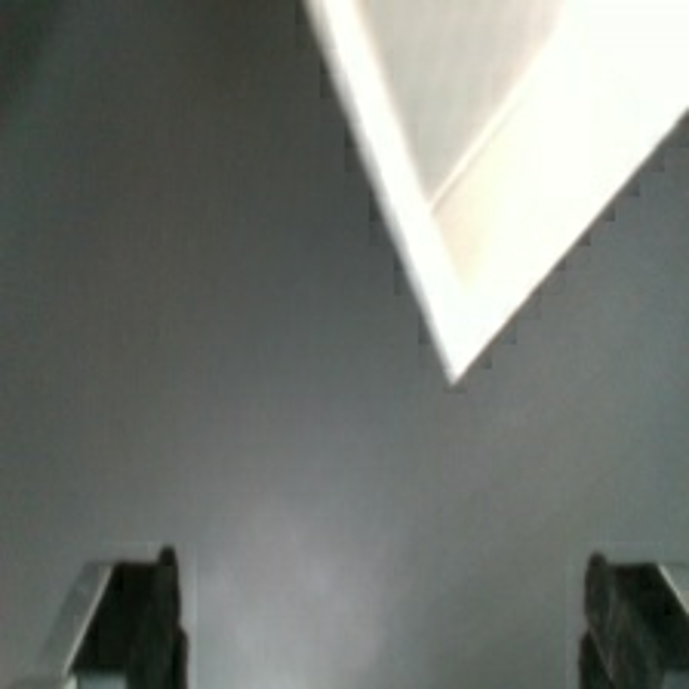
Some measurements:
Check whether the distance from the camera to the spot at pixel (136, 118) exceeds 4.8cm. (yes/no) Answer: Yes
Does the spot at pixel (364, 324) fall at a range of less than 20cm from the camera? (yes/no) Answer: Yes
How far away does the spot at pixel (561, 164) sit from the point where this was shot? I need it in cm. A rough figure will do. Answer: Roughly 9cm
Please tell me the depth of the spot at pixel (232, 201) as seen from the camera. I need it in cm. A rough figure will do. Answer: Roughly 12cm
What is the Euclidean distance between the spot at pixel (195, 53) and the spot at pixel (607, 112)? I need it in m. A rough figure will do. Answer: Roughly 0.09m
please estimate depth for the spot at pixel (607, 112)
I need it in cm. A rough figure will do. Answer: Roughly 8cm
